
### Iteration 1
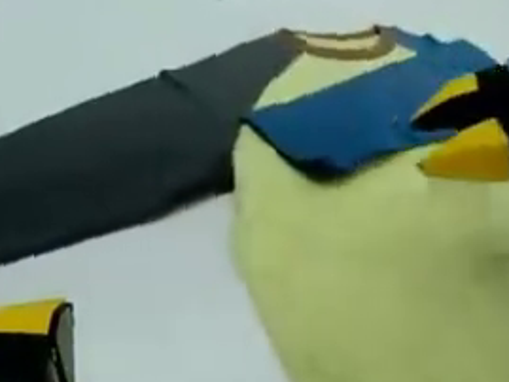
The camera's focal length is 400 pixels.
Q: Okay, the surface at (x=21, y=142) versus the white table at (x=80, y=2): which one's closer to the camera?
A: the surface at (x=21, y=142)
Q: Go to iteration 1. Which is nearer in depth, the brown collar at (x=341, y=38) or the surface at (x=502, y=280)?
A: the surface at (x=502, y=280)
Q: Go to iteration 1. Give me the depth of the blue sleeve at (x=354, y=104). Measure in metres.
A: ~0.304m

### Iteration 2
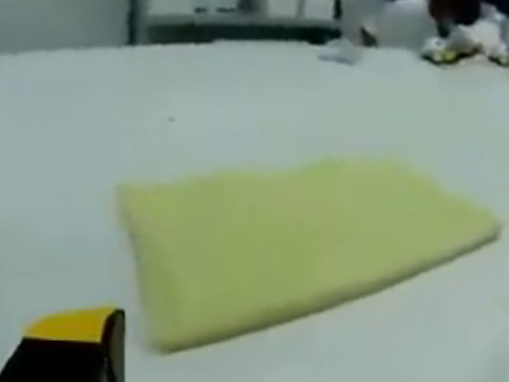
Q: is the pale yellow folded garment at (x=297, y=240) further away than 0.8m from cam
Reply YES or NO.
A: NO
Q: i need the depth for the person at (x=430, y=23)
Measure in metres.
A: ~1.669m
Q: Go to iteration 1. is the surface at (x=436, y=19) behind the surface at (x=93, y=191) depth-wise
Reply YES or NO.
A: YES
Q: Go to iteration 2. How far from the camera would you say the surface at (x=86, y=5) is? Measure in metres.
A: ~2.315m

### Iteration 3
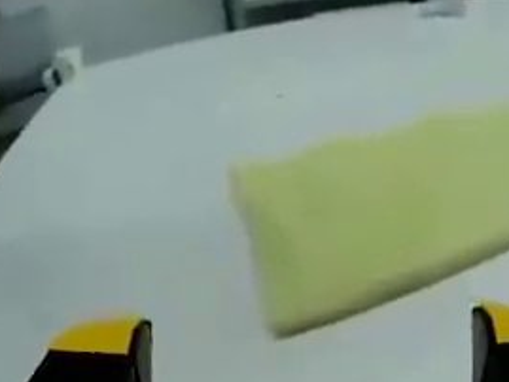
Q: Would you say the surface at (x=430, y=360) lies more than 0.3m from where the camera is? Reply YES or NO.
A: NO
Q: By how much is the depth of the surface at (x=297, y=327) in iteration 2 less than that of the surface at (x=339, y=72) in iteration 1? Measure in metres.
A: 0.062m
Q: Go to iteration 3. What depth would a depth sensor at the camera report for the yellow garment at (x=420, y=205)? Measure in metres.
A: ~0.327m
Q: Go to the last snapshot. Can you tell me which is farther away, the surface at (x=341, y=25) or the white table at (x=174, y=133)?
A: the surface at (x=341, y=25)
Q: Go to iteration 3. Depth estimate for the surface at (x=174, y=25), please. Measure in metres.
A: ~2.553m
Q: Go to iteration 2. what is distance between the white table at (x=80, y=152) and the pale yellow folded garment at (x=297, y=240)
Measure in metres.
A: ~0.308m
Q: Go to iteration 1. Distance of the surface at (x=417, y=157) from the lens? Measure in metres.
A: ~0.272m
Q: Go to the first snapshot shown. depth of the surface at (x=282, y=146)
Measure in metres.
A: ~0.266m
